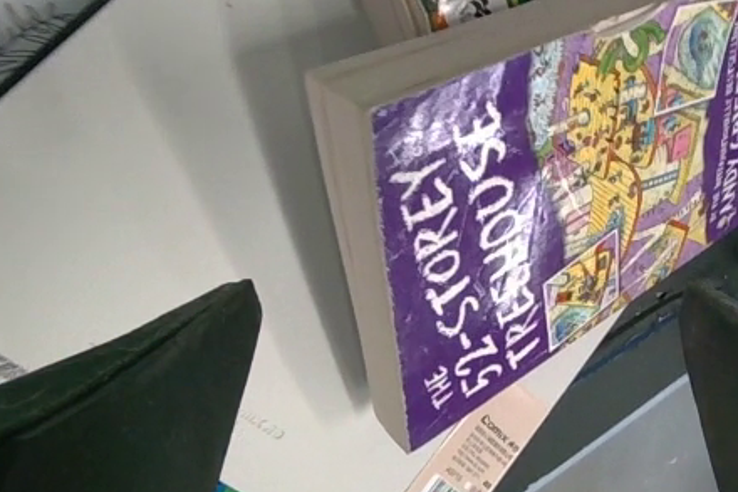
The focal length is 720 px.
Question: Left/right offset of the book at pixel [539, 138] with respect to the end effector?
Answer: right 2.1cm

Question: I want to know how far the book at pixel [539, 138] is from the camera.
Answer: 21.6cm

